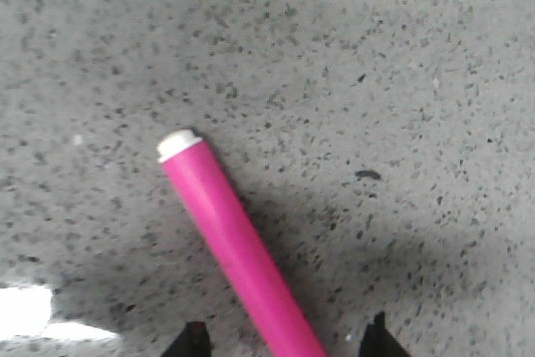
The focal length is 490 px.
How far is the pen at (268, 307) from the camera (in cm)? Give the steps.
True size: about 1.5 cm
Opposite edges: (250, 318), (291, 294)
Size in pixels = sqrt((291 - 250)^2 + (318 - 294)^2) = 48 px
Distance from the camera = focal length * true size / size in pixels = 490 * 1.5 / 48 = 15.3 cm
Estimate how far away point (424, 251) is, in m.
0.18
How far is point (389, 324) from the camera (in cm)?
18.2
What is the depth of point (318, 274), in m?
0.18
